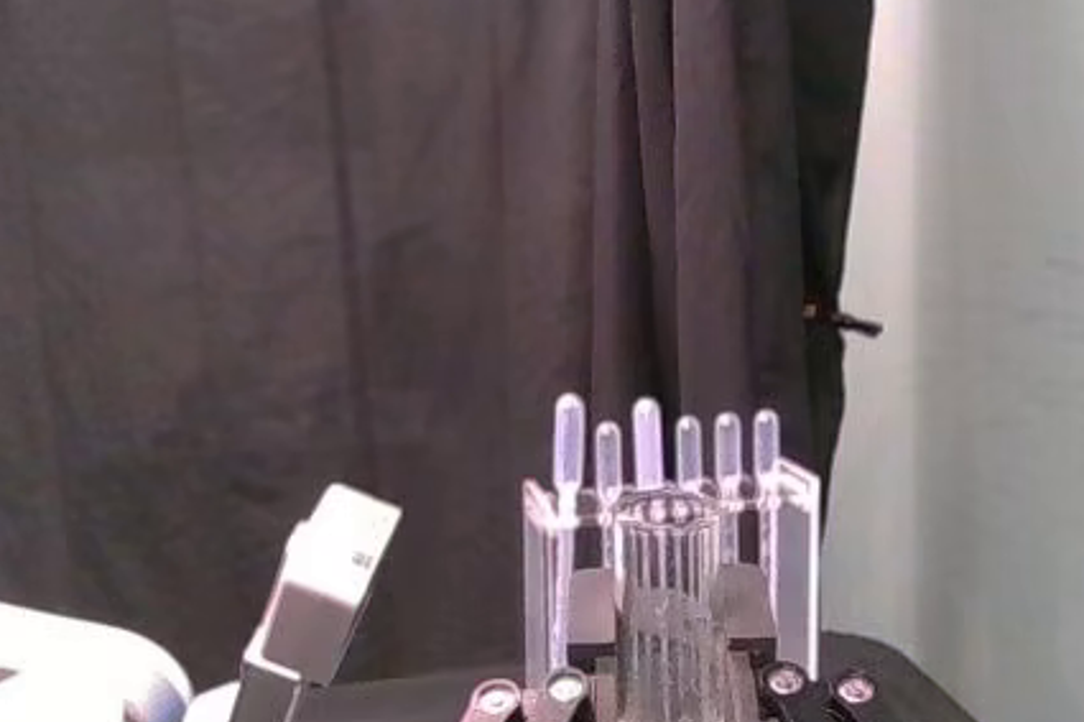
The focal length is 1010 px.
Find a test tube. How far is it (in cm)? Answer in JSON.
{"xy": [674, 644], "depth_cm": 15.4}
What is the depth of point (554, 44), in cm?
116.5
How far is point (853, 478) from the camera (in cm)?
148.6
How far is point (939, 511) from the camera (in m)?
1.248
